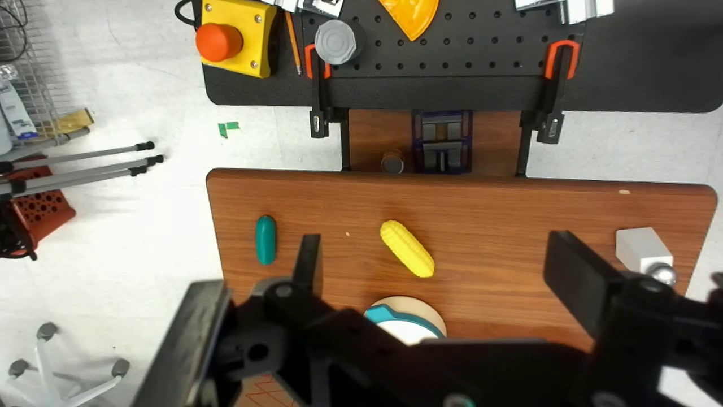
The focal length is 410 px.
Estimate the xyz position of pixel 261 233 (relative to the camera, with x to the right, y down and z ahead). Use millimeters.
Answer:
(-135, 38, 550)

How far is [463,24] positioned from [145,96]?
1.287 meters

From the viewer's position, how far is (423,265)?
1.667 ft

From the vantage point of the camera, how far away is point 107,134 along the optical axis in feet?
4.947

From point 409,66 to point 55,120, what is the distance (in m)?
1.510

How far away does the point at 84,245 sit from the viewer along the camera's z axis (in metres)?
1.776

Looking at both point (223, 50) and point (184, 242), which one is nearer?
point (223, 50)

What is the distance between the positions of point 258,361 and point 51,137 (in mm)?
1734

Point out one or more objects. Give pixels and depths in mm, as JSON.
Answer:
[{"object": "black bench", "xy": [429, 91], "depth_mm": 500}, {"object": "bowl", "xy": [415, 306], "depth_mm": 553}, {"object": "white shaker", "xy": [638, 249], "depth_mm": 443}, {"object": "maize cob", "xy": [408, 249], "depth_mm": 500}, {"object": "table", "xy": [486, 206], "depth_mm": 498}]

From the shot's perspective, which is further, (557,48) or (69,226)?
(69,226)

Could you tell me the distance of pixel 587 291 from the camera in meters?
0.134

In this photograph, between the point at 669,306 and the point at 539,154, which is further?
the point at 539,154

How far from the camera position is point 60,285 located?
191.1 cm

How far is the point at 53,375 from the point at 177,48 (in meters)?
1.968

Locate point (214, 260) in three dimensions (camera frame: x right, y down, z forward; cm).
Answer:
(-60.2, 22.4, 168.4)

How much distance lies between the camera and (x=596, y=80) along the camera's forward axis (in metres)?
0.462

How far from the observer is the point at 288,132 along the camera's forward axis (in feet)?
4.516

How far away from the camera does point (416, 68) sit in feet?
1.596
